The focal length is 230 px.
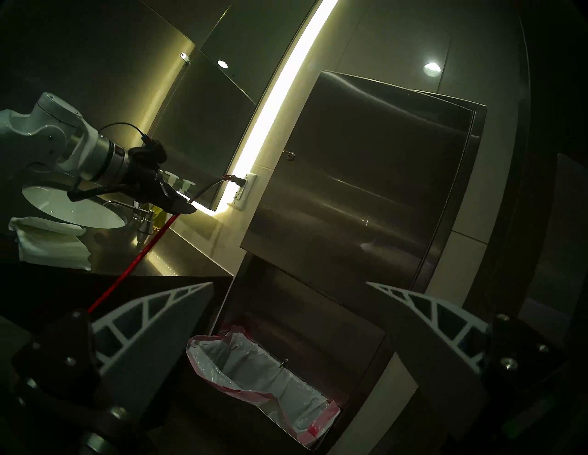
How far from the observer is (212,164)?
0.718m

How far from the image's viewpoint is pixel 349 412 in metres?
0.441

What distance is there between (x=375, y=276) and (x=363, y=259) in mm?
43

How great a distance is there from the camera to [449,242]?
421 mm

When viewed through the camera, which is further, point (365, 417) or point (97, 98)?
point (97, 98)

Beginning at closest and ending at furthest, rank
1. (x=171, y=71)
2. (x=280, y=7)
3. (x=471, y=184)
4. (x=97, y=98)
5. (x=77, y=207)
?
1. (x=471, y=184)
2. (x=77, y=207)
3. (x=280, y=7)
4. (x=97, y=98)
5. (x=171, y=71)

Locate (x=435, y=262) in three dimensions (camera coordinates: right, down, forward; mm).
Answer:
(291, 73, 420)

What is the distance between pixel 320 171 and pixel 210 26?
46.52 inches

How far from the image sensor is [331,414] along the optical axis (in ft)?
1.551

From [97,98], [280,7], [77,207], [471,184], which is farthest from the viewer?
[97,98]

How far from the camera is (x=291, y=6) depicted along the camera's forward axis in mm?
714

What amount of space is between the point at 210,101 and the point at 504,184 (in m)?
0.940

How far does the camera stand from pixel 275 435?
390 millimetres

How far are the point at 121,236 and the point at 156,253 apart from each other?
106mm

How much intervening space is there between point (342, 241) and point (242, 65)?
75.2cm

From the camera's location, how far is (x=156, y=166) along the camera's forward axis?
1.276 ft

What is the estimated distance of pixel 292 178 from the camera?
0.534 metres

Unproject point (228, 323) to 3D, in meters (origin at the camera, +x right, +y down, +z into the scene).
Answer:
(-0.183, 0.290, 0.641)

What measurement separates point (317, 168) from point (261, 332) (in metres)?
0.479

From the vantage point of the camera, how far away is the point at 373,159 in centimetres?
49.6

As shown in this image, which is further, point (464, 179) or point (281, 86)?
point (281, 86)

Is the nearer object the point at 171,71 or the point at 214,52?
the point at 214,52

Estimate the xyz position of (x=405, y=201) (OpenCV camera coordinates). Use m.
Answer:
(0.247, -0.052, 0.462)
